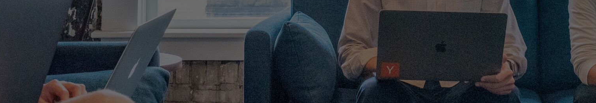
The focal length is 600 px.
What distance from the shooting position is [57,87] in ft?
3.70

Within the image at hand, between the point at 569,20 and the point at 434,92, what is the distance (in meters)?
0.60

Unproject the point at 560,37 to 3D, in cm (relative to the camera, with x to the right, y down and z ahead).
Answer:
(88, -5, 196)

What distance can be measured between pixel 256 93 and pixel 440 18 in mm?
511

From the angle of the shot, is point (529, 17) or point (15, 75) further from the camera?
point (529, 17)

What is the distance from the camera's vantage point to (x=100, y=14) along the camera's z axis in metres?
2.53

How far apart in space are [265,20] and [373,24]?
12.3 inches

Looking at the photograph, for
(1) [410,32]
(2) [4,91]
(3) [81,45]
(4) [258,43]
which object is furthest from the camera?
(3) [81,45]

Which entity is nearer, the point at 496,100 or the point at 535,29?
the point at 496,100

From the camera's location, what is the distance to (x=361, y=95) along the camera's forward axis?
1.44m

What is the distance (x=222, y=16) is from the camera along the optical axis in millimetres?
2667

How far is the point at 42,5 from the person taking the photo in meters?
0.79

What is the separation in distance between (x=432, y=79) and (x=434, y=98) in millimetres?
177

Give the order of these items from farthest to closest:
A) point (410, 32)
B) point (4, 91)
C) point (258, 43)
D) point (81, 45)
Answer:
point (81, 45) > point (258, 43) > point (410, 32) > point (4, 91)

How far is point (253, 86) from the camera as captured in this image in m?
1.48

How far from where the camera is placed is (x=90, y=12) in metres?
2.42

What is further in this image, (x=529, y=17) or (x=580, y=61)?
(x=529, y=17)

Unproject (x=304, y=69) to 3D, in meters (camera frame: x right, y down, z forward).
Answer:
(0.02, 0.05, 1.53)

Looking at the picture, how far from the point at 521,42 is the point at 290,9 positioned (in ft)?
2.88

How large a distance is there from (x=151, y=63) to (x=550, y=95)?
1.25 m

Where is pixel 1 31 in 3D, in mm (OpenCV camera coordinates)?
(-357, -25, 727)

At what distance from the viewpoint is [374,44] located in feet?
5.36

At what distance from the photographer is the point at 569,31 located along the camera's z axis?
1.70 metres
